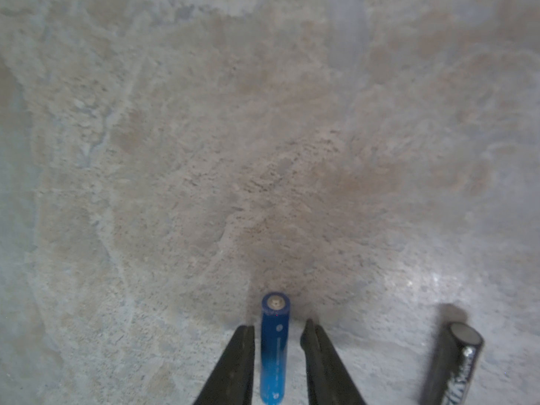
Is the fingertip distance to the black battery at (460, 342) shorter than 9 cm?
yes
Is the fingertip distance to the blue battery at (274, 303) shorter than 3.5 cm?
yes
